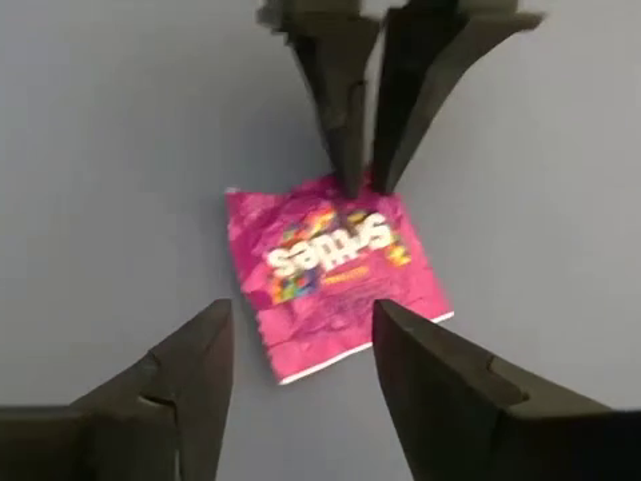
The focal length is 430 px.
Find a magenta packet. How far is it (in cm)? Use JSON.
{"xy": [329, 254], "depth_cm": 16.7}
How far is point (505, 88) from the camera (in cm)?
23.2
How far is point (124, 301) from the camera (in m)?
0.15
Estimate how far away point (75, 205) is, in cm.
15.6
